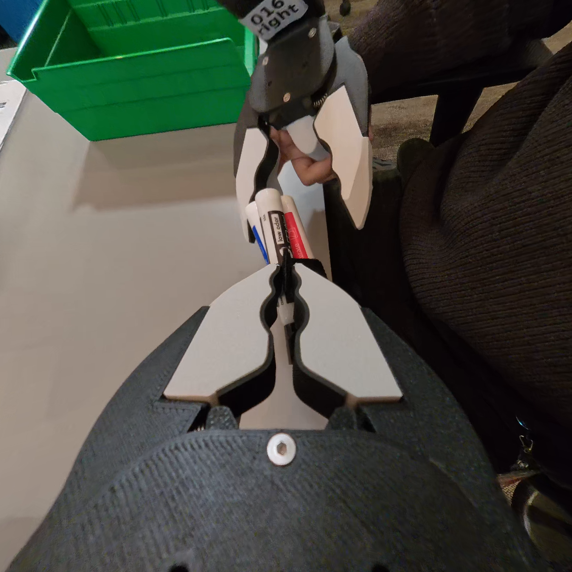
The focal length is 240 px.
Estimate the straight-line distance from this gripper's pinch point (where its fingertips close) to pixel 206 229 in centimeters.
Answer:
20.3

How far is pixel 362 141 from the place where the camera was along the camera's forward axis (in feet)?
0.50

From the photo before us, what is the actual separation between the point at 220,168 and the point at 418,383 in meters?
0.36

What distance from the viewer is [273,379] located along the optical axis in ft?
0.25

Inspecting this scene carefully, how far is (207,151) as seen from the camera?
0.35 m

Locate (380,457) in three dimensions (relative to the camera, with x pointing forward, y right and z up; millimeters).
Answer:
(49, 19, -35)

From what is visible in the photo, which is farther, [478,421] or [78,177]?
[78,177]

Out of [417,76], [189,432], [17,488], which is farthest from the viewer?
[417,76]

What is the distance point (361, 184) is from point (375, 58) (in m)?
0.21

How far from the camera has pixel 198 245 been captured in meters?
0.30

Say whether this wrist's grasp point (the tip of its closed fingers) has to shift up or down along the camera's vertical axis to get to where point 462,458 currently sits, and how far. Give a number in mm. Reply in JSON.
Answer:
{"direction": "down", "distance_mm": 47}

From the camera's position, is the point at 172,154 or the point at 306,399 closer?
the point at 306,399

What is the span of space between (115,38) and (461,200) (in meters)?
0.60

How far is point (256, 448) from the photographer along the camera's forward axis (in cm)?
5.0

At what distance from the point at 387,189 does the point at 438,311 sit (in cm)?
19.8

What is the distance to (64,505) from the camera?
0.150 ft

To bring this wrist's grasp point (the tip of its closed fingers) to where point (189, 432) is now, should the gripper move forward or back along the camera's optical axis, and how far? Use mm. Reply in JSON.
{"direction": "back", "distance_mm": 88}

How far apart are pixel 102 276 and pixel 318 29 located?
13.10 inches

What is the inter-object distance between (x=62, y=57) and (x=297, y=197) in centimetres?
41.3

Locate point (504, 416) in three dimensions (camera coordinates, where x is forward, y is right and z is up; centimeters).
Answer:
(24.9, 22.7, -13.5)

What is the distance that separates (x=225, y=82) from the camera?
1.016 ft

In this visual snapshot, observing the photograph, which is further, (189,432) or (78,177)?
(78,177)

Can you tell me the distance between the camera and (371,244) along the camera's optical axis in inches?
12.98

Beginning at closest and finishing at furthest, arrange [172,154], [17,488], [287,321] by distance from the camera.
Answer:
[287,321], [17,488], [172,154]

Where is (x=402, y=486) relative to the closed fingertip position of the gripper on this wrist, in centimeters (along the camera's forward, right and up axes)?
(-9.9, 2.3, -4.7)

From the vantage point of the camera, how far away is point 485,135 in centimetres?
24.4

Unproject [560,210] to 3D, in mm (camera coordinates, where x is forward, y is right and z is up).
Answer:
(171, 195, 54)
